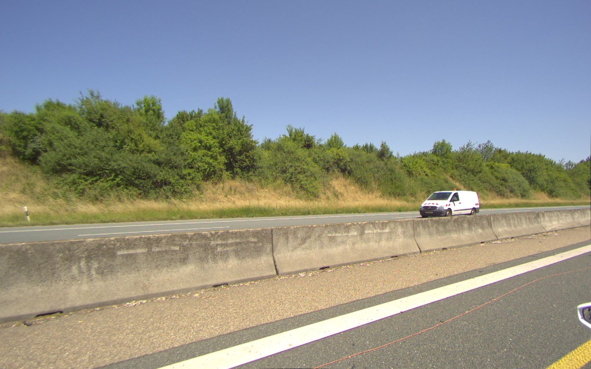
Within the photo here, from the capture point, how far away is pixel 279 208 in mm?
25044

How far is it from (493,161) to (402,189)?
37.0m

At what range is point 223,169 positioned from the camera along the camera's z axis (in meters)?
29.5

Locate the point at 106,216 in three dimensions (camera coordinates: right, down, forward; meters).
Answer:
(-11.32, 1.67, 17.93)

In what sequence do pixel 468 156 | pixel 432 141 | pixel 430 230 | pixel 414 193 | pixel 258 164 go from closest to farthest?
pixel 430 230 → pixel 258 164 → pixel 414 193 → pixel 432 141 → pixel 468 156

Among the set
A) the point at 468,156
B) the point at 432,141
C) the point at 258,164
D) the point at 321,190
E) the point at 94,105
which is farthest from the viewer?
the point at 468,156

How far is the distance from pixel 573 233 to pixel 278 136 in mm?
29086

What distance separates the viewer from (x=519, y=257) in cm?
662

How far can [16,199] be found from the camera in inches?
738

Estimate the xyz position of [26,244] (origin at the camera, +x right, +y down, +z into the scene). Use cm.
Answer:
(-764, 158, 855)

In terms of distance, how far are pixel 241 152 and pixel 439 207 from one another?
64.8 ft

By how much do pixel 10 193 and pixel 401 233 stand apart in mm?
23374

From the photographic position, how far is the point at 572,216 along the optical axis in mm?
14473

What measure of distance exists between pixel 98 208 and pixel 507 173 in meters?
70.2

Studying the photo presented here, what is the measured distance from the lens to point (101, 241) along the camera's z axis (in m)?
8.90

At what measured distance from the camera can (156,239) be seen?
951 cm

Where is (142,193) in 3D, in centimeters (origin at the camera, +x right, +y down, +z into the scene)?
(-1176, 49, 2293)

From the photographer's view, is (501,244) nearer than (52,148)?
Yes

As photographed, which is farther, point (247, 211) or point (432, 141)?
point (432, 141)

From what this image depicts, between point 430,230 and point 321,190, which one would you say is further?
point 321,190

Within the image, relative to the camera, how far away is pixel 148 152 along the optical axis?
24706mm

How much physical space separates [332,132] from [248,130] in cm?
1649

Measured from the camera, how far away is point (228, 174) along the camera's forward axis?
29833mm
